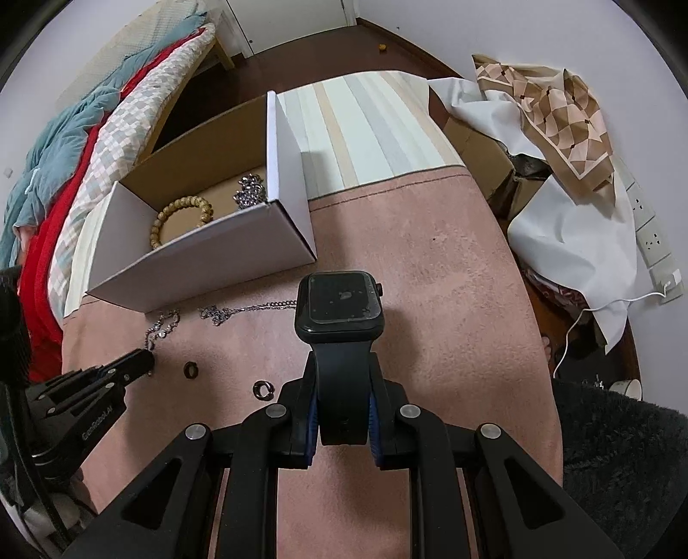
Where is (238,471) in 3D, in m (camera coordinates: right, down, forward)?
(-0.024, 0.041, 0.047)

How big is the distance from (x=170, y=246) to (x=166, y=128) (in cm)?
175.2

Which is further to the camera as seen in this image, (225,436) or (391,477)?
(391,477)

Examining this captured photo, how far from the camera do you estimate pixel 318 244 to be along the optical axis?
174 millimetres

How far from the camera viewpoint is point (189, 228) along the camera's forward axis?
205 mm

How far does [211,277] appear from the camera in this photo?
160 mm

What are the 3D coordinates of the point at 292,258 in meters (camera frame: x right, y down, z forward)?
(-0.030, -0.020, 0.159)

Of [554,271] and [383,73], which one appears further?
[554,271]

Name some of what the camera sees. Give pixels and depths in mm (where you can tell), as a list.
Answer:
- black smartwatch (339, 307): 84 mm
- wall socket strip (653, 241)
- box (206, 267): 145 mm

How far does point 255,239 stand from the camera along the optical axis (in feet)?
0.432

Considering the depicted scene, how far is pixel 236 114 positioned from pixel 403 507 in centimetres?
28.5

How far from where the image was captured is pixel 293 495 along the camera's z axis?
12.7 centimetres

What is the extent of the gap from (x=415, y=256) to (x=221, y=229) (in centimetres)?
11.2

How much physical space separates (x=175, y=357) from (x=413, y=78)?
1.355ft

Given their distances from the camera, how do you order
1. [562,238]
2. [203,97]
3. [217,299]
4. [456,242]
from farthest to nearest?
[203,97] > [562,238] > [217,299] > [456,242]

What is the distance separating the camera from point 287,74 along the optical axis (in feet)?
3.411

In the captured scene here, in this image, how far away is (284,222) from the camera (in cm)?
12.3

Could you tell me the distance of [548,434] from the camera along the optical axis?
10.8cm
